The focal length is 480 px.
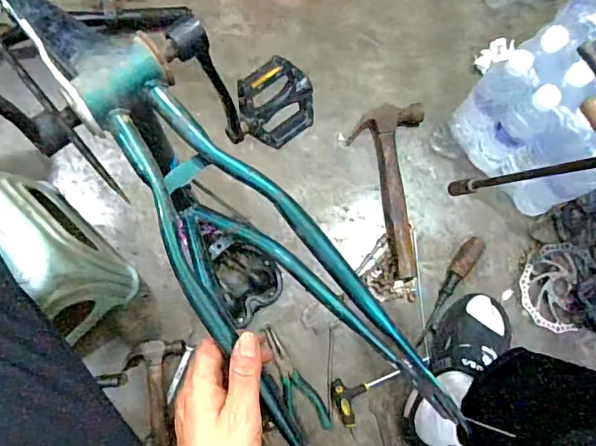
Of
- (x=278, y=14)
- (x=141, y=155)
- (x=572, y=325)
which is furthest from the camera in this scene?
(x=278, y=14)

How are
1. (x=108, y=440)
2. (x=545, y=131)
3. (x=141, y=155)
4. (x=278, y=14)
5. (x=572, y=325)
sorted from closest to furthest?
(x=141, y=155)
(x=108, y=440)
(x=545, y=131)
(x=572, y=325)
(x=278, y=14)

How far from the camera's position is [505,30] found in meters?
0.976

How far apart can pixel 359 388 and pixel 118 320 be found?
426 millimetres

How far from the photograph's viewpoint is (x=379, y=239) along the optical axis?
0.873 metres

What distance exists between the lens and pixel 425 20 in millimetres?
997

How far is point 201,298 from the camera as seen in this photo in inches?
14.67

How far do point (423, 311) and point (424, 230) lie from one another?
144 millimetres

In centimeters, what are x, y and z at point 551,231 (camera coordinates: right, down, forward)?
(44.6, 2.1, 88.0)

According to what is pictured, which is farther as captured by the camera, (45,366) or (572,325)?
(572,325)

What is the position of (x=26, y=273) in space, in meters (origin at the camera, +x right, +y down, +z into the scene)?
(-0.363, 0.070, 0.624)

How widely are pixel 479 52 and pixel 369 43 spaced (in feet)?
0.676

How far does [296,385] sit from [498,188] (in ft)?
1.657

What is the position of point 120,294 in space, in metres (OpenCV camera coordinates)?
(-0.305, 0.126, 0.805)

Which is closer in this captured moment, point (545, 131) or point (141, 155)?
point (141, 155)

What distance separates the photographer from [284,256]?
53.1cm

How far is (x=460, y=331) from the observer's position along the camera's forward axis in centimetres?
79.8

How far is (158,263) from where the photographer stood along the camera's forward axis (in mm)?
848

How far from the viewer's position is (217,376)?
36.4cm

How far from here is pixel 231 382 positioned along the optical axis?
0.353 meters

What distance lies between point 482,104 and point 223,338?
621 mm

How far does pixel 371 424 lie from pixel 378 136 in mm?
505

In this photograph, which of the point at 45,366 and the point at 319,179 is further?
the point at 319,179
